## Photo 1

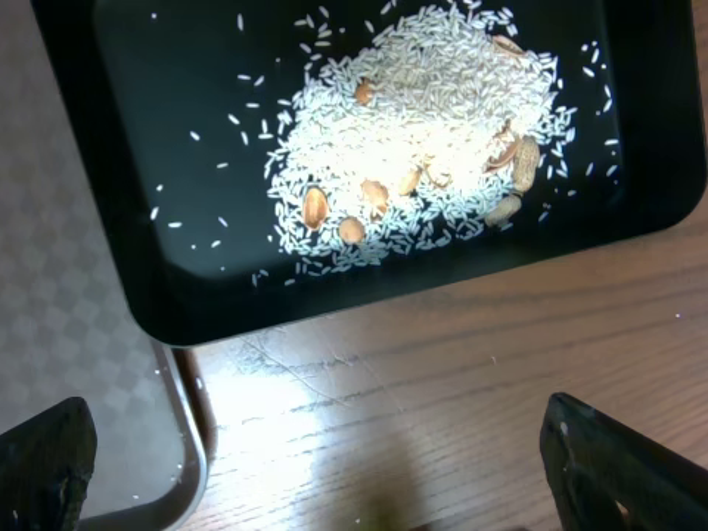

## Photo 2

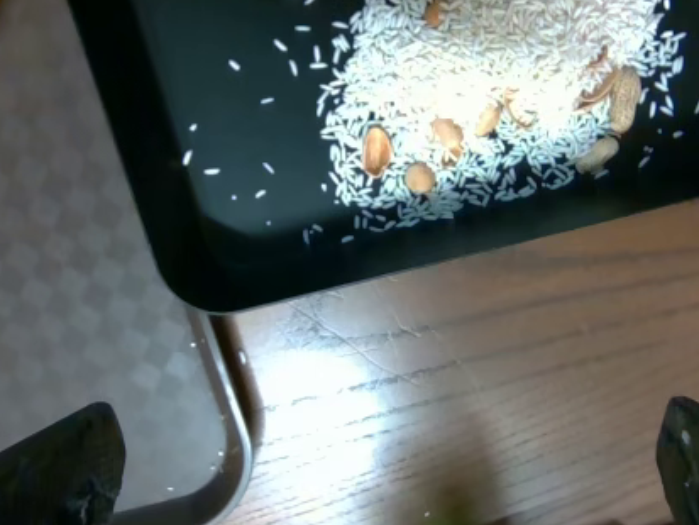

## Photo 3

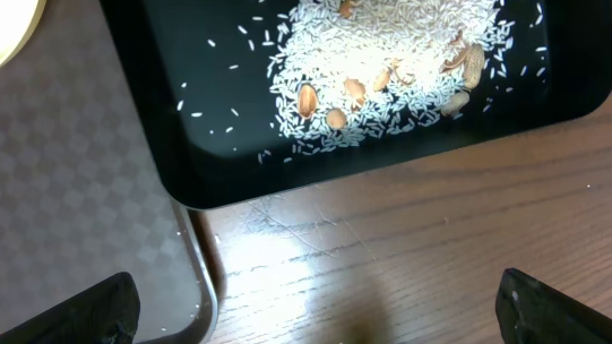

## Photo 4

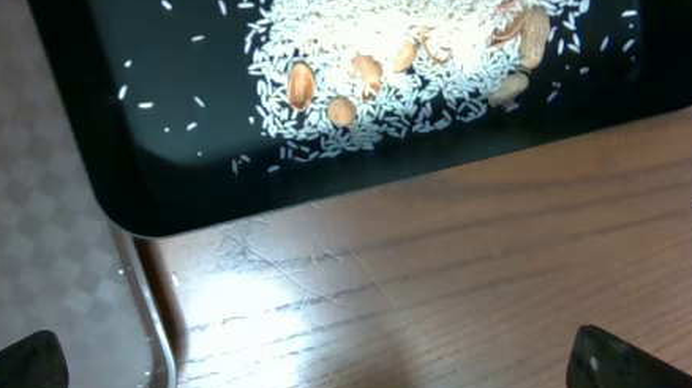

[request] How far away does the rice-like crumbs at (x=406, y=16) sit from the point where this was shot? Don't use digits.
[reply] nine inches
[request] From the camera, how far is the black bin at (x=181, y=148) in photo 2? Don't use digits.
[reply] ten inches
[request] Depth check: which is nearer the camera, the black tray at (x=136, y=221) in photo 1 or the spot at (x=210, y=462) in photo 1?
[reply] the black tray at (x=136, y=221) in photo 1
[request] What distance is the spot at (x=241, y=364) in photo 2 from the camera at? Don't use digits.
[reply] eleven inches
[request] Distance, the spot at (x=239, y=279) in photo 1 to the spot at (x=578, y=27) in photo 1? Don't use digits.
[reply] nine inches
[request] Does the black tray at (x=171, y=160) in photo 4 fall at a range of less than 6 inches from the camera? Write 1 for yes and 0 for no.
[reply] 0
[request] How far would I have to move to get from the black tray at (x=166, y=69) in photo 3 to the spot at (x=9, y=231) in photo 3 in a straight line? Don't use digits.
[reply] six inches
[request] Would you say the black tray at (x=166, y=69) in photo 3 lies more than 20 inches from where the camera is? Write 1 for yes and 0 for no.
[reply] 0
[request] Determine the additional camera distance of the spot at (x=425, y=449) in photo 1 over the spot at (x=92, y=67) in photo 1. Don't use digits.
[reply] three inches
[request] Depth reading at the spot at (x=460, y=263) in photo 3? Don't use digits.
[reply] eleven inches
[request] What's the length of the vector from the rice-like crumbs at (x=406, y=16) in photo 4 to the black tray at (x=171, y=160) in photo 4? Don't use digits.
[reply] five inches
